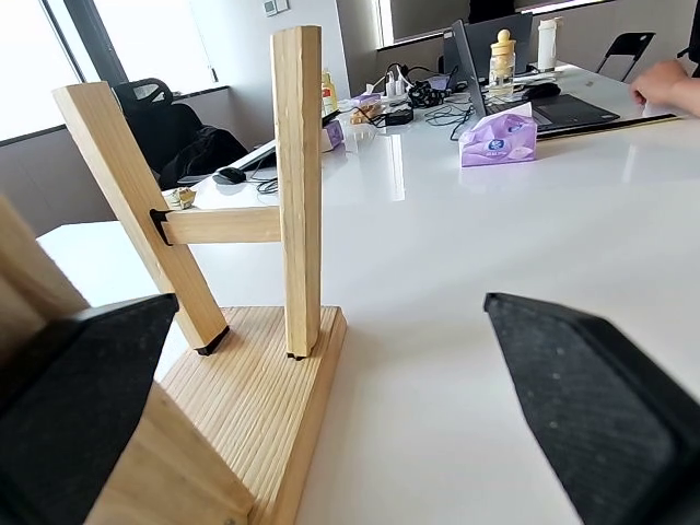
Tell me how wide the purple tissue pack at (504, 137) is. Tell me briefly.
I'd put it at 80 mm.
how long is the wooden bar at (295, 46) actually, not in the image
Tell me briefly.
193 mm, roughly.
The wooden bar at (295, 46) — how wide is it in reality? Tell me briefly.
The wooden bar at (295, 46): about 23 mm.
